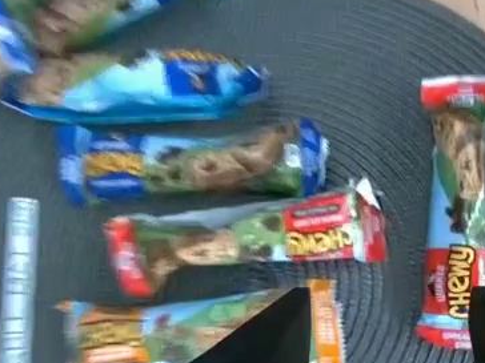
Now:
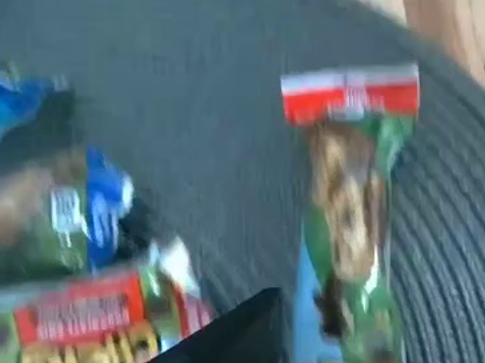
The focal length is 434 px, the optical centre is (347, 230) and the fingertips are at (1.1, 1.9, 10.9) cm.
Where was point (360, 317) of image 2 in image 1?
[474, 222]
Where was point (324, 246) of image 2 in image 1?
[452, 181]
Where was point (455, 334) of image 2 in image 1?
out of view
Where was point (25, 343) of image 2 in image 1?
[289, 230]
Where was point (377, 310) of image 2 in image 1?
[482, 219]
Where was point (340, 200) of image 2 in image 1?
[462, 155]
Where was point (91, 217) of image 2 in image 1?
[304, 160]
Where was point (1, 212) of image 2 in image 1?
[259, 154]
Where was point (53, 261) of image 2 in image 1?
[285, 183]
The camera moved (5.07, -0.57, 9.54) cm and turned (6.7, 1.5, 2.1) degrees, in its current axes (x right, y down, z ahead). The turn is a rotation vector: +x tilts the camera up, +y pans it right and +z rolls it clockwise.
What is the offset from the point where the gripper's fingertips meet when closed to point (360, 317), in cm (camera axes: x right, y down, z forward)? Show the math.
In image 1: (474, 222)
Lens distortion: small
Without the rotation = (474, 222) rotated by (-6.7, -1.5, -2.1) degrees = (463, 268)
Parallax in x = 463 - 360 = 103 px
Pixels from centre = 463 - 347 = 116 px
Depth = (focal length * move right - pixels from centre * move ahead) / parallax = (434 * 5.07 - 116 * 9.54) / 103 = (2200.38 - 1106.64) / 103 = 1093.74 / 103 = 10.6 cm
Right of the camera = (x - centre x) * depth / focal length = (360 - 347) * 10.6 / 434 = 0.3 cm
Down from the camera = (y - centre y) * depth / focal length = (317 - 230) * 10.6 / 434 = 2.1 cm
Offset = (right, down, depth) - fingertips = (0.3, 2.1, 10.6) - (1.1, 1.9, 10.9) = (-0.8, 0.2, -0.3) cm
Would the fingertips close on that exact spot? yes
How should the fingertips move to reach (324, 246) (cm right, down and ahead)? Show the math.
In image 1: (452, 181)
Lens distortion: small
Without the rotation = (452, 181) rotated by (-6.7, -1.5, -2.1) degrees = (438, 229)
Parallax in x = 438 - 324 = 114 px
Pixels from centre = 438 - 347 = 91 px
Depth = (focal length * move right - pixels from centre * move ahead) / parallax = (434 * 5.07 - 91 * 9.54) / 114 = (2200.38 - 868.14) / 114 = 1332.24 / 114 = 11.7 cm
Right of the camera = (x - centre x) * depth / focal length = (324 - 347) * 11.7 / 434 = -0.6 cm
Down from the camera = (y - centre y) * depth / focal length = (246 - 230) * 11.7 / 434 = 0.4 cm
Offset = (right, down, depth) - fingertips = (-0.6, 0.4, 11.7) - (1.1, 1.9, 10.9) = (-1.7, -1.5, 0.8) cm
Would the fingertips close on that exact spot? maybe
